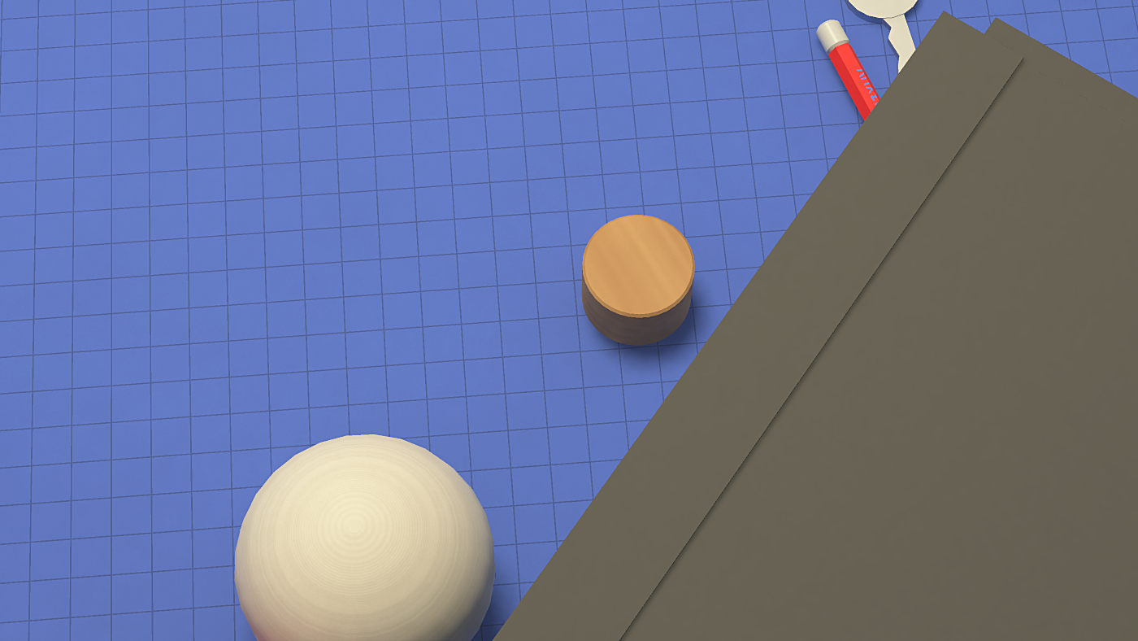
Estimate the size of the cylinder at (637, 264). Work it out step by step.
Actual size ≈ 3.7 cm
Edge pixels: (636, 345), (639, 215)
Apparent size = √((639 − 636)² + (345 − 215)²) = 130 px
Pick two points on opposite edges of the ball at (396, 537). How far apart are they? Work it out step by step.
Actual size ≈ 6.3 cm
Edge pixels: (239, 537), (492, 537)
Apparent size = 492 − 239 = 253 px
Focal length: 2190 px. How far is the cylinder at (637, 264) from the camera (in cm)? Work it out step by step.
Depth = focal length × actual size ÷ apparent size = 2190 × 3.7 ÷ 130 = 62.3 cm
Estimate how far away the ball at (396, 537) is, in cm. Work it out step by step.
Depth = focal length × actual size ÷ apparent size = 2190 × 6.3 ÷ 253 = 54.5 cm
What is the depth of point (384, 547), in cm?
53.1
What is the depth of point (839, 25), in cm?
65.5
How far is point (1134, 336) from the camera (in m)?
0.28
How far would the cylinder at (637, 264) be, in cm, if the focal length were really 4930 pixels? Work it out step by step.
Depth = focal length × actual size ÷ apparent size = 4930 × 3.7 ÷ 130 = 140.3 cm
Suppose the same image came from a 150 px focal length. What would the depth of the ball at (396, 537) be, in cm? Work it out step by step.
Depth = focal length × actual size ÷ apparent size = 150 × 6.3 ÷ 253 = 3.7 cm
